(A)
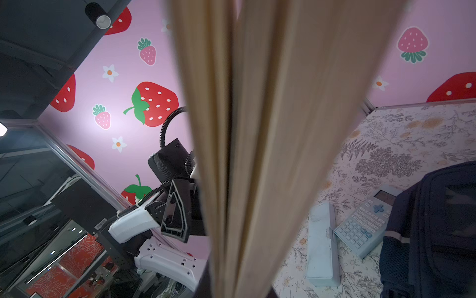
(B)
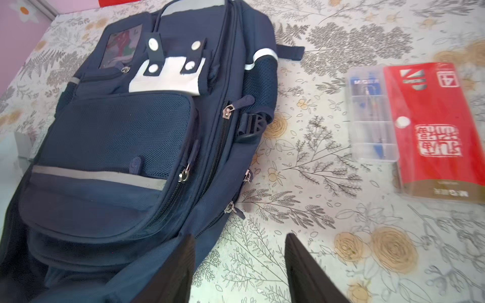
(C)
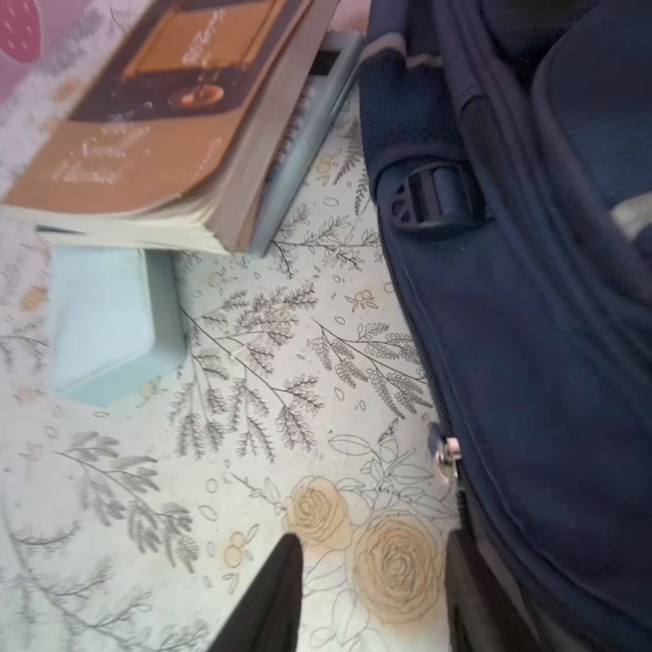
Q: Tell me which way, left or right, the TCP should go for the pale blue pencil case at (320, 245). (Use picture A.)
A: right
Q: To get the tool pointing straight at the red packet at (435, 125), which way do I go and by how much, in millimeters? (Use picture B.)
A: right: 226 mm, then up: 21 mm
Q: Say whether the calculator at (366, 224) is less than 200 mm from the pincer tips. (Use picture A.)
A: no
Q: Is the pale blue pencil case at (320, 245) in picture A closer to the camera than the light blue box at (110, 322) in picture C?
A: no
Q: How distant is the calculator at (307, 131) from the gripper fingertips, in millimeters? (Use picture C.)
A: 226 mm
